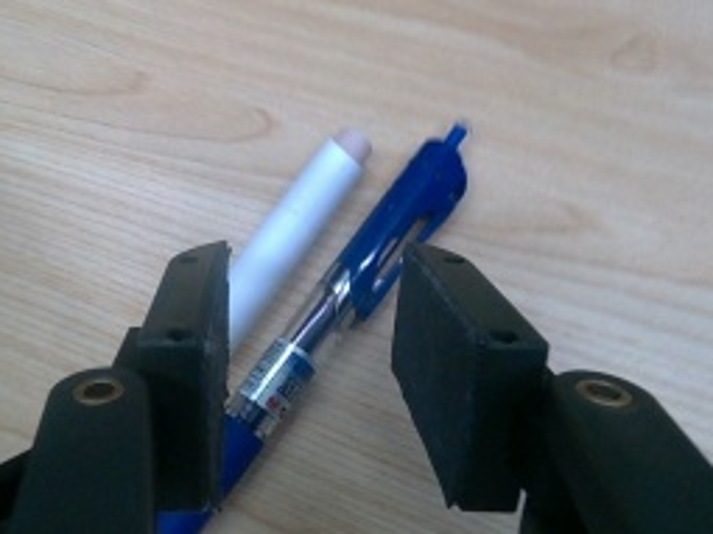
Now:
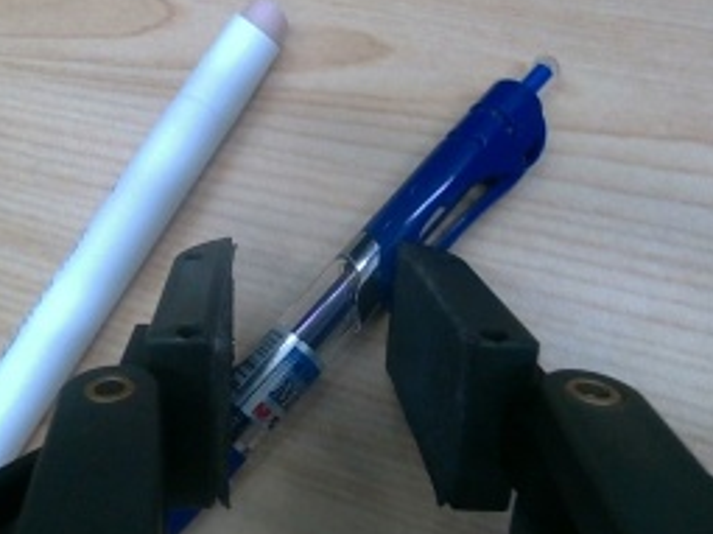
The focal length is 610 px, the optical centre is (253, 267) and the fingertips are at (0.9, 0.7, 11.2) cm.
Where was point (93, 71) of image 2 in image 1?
[200, 169]
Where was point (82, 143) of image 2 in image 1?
[188, 232]
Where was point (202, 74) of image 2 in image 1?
[300, 188]
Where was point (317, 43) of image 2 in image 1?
[394, 166]
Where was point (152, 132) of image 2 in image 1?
[257, 234]
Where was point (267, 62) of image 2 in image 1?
[352, 183]
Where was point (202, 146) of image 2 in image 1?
[297, 251]
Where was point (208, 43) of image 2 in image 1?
[303, 159]
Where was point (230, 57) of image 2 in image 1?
[325, 176]
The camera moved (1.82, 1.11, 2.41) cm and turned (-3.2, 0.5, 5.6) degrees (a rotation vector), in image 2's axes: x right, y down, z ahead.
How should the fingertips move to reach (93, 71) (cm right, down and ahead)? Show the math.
In image 1: (200, 169)
Lens distortion: small
Corrected for the turn = (200, 169) rotated by (3.2, -0.5, -5.6) degrees = (183, 140)
Parallax in x = 183 − 93 = 90 px
Pixels from centre = 183 − 253 = -70 px
Depth = (focal length × move right − pixels from centre × move ahead) / parallax = (610 × 1.82 − (-70) × 2.41) / 90 = (1110.2 − (-168.7)) / 90 = 1278.9 / 90 = 14.2 cm
Right of the camera = (x − centre x) × depth / focal length = (93 − 253) × 14.2 / 610 = -3.7 cm
Down from the camera = (y − centre y) × depth / focal length = (71 − 267) × 14.2 / 610 = -4.6 cm
From the fingertips = (right, down, depth) − fingertips = (-3.7, -4.6, 14.2) − (0.9, 0.7, 11.2) = (-4.6, -5.3, 3.0) cm
Between the fingers? no
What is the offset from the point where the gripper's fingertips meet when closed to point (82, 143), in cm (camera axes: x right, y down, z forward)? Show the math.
In image 1: (188, 232)
Lens distortion: small
Corrected for the turn = (188, 232) rotated by (3.2, -0.5, -5.6) degrees = (178, 204)
Parallax in x = 178 − 82 = 96 px
Pixels from centre = 178 − 253 = -75 px
Depth = (focal length × move right − pixels from centre × move ahead) / parallax = (610 × 1.82 − (-75) × 2.41) / 96 = (1110.2 − (-180.75)) / 96 = 1290.95 / 96 = 13.4 cm
Right of the camera = (x − centre x) × depth / focal length = (82 − 253) × 13.4 / 610 = -3.8 cm
Down from the camera = (y − centre y) × depth / focal length = (143 − 267) × 13.4 / 610 = -2.7 cm
From the fingertips = (right, down, depth) − fingertips = (-3.8, -2.7, 13.4) − (0.9, 0.7, 11.2) = (-4.7, -3.4, 2.2) cm
Between the fingers? no
